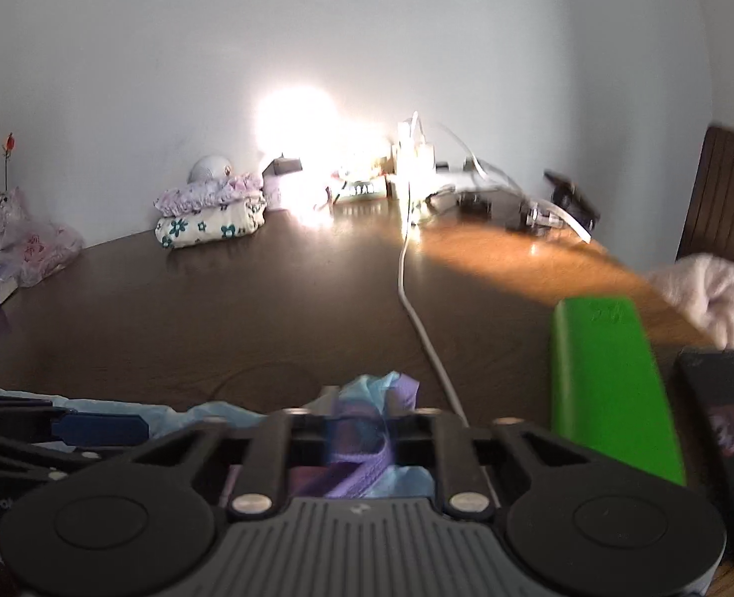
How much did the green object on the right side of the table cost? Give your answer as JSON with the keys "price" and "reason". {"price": null, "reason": "I can't tell the price from a photo"}
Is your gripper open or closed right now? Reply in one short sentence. I can't tell for sure, because the fingertips aren't clearly visible in this view.
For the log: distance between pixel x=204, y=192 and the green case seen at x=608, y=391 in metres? 0.553 meters
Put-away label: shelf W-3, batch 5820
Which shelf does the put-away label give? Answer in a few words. Shelf W-3
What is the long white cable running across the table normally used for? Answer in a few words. Carrying power or data
